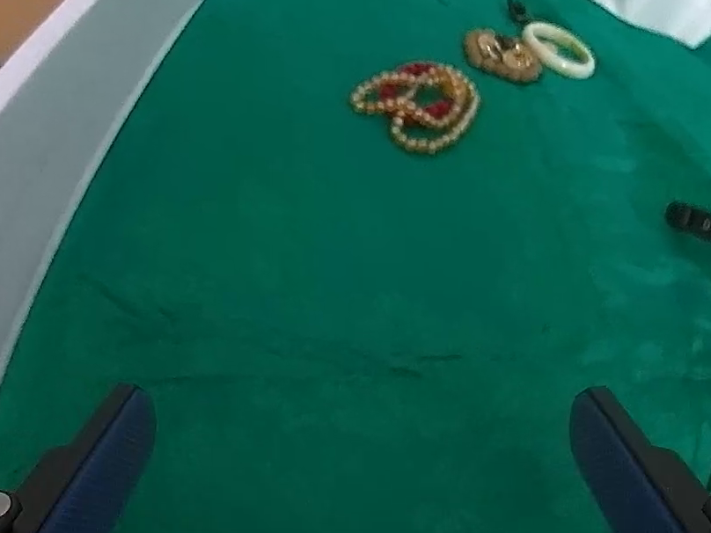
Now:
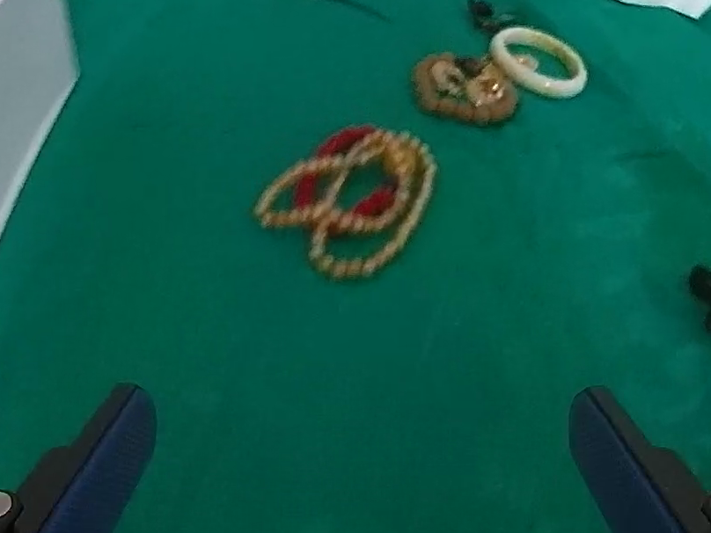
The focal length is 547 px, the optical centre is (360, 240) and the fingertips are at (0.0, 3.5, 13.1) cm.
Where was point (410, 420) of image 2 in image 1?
[459, 245]
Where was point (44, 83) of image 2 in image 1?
out of view
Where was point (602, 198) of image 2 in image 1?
[601, 144]
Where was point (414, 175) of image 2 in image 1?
[465, 99]
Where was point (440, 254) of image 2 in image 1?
[481, 152]
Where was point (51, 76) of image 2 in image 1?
out of view
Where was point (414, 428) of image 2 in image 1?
[462, 250]
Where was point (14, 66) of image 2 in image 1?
out of view
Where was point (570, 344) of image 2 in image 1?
[574, 225]
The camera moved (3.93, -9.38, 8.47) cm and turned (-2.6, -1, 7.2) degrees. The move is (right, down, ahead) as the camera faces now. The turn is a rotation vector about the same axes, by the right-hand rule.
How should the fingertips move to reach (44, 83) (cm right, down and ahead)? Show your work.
Same point in image 1: out of view, so can't triangulate
Depth by eye ~ 26.3 cm
Right of the camera ~ -17.9 cm
Down from the camera ~ -8.9 cm
Offset = (right, down, depth) - fingertips = (-17.9, -8.9, 26.3) - (0.0, 3.5, 13.1) = (-17.9, -12.4, 13.2) cm
Is that point where the fingertips would close? no
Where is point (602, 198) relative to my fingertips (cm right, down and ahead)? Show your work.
Same point in image 1: (601, 144)
Lens distortion: too large to triangulate
Depth by eye ~ 31.4 cm
Right of the camera ~ 14.9 cm
Down from the camera ~ -2.6 cm
Offset = (right, down, depth) - fingertips = (14.9, -2.6, 31.4) - (0.0, 3.5, 13.1) = (14.9, -6.1, 18.3) cm
Is that point where the fingertips would close? no
